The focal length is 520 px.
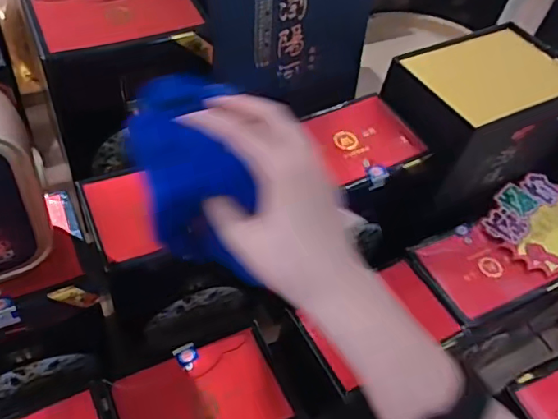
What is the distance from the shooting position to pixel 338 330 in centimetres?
32.5

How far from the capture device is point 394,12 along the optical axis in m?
0.96

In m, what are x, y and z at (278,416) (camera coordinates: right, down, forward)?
(-0.003, 0.174, 0.450)

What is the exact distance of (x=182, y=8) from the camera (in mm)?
461

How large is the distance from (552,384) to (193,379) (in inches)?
16.66

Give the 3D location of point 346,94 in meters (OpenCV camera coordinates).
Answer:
(0.075, -0.135, 0.617)

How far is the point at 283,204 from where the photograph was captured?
31.4 cm

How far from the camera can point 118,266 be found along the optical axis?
410mm

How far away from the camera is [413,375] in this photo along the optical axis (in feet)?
1.06

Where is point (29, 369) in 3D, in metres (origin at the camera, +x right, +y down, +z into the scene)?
(-0.223, 0.141, 0.446)

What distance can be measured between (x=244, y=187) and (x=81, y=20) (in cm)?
25.0

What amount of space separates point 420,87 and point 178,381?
37.0cm

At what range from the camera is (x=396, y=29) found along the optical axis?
97.2cm

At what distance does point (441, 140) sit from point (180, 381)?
34.4 cm

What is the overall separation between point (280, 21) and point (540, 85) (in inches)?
11.79

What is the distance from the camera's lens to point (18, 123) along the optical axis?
0.32 metres

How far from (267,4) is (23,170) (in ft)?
0.97

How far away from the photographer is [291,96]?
58.3 centimetres
